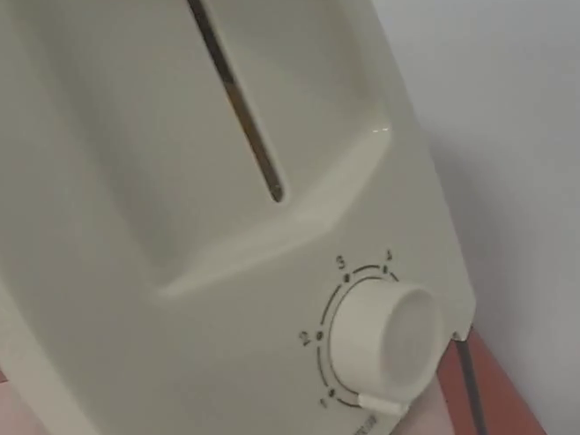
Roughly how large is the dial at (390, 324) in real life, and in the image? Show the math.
Real size ≈ 2.8 cm
Edges: (364, 400), (405, 283)
Size in the image = sqrt((405 - 364)^2 + (400 - 283)^2) = 124 px
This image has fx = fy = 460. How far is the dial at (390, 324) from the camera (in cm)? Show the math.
Distance from the camera = focal length * real size / size in the image = 460 * 2.8 / 124 = 10.4 cm
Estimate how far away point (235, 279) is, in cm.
8.7
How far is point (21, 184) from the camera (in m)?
0.06
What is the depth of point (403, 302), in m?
0.10
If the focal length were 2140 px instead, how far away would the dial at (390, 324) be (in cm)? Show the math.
Distance from the camera = focal length * real size / size in the image = 2140 * 2.8 / 124 = 48.3 cm
